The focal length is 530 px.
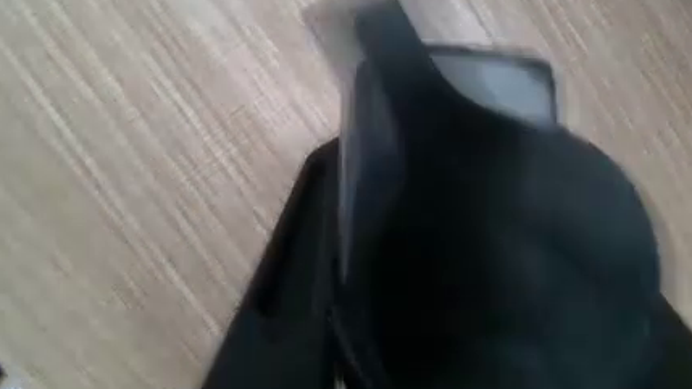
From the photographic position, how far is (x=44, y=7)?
16.9cm

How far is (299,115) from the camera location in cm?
17.2

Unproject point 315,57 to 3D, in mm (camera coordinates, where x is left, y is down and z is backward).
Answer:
(10, -45, -171)

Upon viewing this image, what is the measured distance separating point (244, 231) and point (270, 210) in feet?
0.036

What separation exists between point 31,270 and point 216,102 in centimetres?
8.1

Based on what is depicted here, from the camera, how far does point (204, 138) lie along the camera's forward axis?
173 millimetres

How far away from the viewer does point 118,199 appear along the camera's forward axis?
0.571 feet

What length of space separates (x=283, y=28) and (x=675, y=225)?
15.1cm

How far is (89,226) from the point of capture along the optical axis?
17.4 centimetres

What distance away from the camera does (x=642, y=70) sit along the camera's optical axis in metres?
0.173

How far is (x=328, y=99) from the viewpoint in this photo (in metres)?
0.172

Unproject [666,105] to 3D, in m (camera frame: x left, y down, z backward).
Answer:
(-0.112, -0.031, -0.174)

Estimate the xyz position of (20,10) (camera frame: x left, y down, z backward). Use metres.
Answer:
(0.101, -0.058, -0.169)

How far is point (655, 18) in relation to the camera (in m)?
0.172

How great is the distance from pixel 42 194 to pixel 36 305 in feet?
0.120

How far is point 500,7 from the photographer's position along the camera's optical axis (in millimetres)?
171
